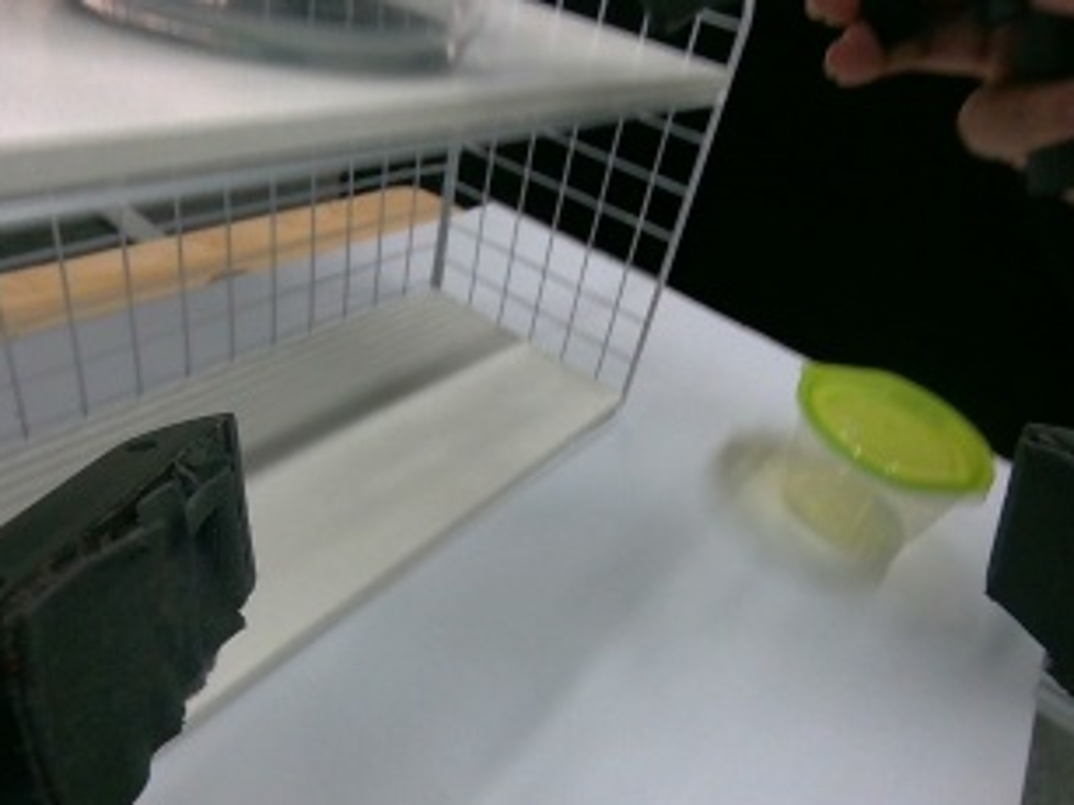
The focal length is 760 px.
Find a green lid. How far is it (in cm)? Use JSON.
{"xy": [886, 425], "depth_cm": 40.7}
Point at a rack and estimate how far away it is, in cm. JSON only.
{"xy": [99, 267], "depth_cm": 45.9}
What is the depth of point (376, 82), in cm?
20.0
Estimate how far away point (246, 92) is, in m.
0.172
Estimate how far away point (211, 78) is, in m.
0.174
